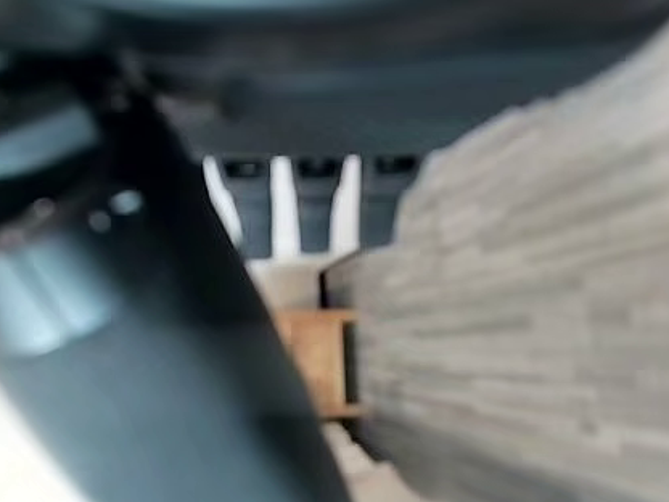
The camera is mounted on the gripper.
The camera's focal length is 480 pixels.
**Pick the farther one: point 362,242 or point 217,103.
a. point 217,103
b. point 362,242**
b. point 362,242

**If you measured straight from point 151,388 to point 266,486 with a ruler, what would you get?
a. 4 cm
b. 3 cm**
b. 3 cm

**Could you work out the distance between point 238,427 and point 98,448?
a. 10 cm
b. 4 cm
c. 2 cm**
c. 2 cm

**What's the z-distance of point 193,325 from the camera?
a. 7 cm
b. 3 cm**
a. 7 cm

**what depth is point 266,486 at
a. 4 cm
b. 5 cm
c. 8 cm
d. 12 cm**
c. 8 cm

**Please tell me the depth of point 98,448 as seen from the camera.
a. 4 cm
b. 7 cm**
b. 7 cm

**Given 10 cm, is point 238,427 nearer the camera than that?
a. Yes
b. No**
a. Yes

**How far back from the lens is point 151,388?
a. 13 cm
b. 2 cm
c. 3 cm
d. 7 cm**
d. 7 cm

